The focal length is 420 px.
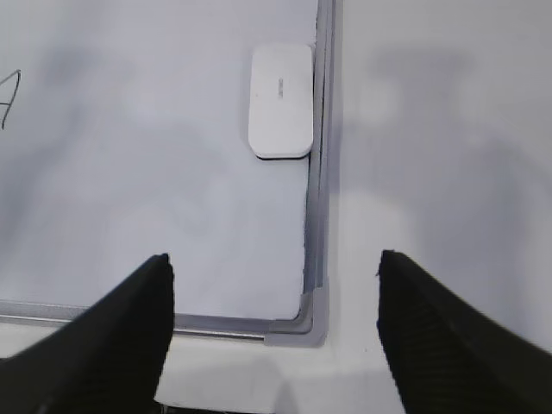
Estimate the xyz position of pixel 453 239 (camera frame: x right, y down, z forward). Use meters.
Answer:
(0.155, 0.043, 0.375)

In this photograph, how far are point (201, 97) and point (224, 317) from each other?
229 mm

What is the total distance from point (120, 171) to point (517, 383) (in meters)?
0.406

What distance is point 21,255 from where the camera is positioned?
0.388 metres

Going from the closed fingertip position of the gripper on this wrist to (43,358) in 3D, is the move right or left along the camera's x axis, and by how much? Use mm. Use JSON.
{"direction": "left", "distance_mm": 38}

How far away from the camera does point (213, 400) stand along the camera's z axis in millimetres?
335

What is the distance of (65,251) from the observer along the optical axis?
0.387 meters

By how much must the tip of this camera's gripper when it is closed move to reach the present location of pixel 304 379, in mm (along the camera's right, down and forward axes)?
(22, 124, 216)

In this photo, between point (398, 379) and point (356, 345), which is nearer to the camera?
point (398, 379)

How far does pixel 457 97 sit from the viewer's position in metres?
0.434

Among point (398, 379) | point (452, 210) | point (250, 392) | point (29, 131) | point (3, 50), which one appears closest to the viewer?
point (398, 379)

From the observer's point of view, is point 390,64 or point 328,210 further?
point 390,64

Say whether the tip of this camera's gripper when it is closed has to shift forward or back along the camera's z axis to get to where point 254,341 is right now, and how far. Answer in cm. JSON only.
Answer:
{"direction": "forward", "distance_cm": 21.6}

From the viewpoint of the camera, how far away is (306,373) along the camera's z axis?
1.113 ft

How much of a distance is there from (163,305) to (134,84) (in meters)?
0.403

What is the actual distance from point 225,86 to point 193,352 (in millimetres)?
266

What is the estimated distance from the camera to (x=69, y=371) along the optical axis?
67mm

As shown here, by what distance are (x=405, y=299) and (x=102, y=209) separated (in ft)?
1.184

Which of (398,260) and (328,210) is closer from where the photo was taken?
(398,260)

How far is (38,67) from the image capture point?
18.95 inches

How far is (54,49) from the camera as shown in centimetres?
49.1

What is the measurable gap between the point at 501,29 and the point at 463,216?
229 millimetres

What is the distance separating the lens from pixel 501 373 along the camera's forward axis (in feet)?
0.216

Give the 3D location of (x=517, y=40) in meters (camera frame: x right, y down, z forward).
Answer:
(0.258, -0.162, 0.458)

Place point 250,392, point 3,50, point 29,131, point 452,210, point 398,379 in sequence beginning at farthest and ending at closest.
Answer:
1. point 3,50
2. point 29,131
3. point 452,210
4. point 250,392
5. point 398,379

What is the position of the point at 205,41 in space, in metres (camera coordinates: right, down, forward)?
(-0.082, -0.169, 0.481)

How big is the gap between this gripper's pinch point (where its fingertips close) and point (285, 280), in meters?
0.243
